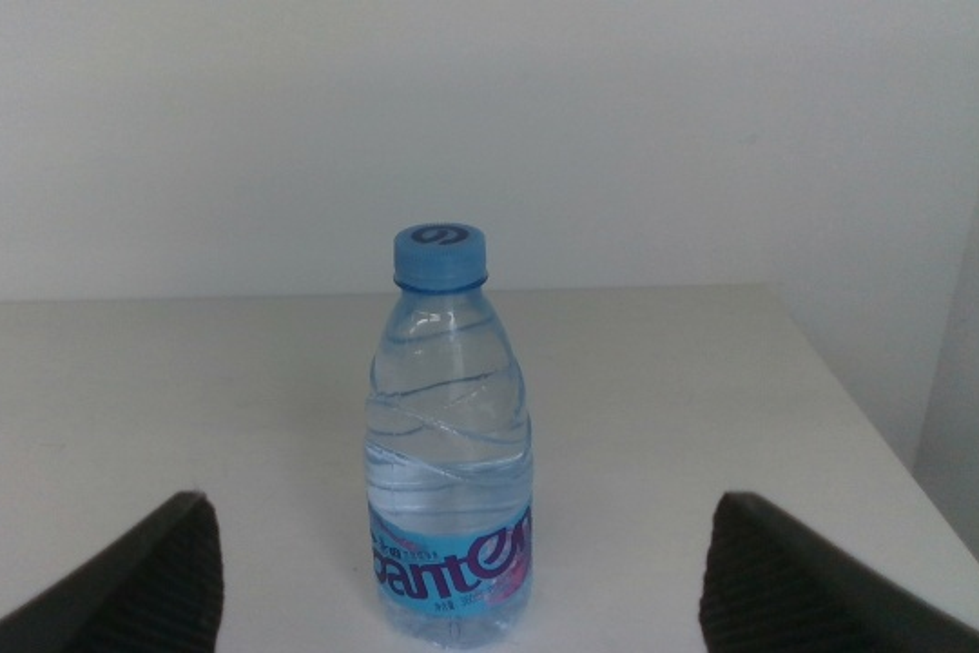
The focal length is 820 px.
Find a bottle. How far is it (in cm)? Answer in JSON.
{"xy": [448, 425], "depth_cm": 27.2}
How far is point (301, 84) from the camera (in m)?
0.58
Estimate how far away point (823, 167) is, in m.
0.58
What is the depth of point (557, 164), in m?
0.59
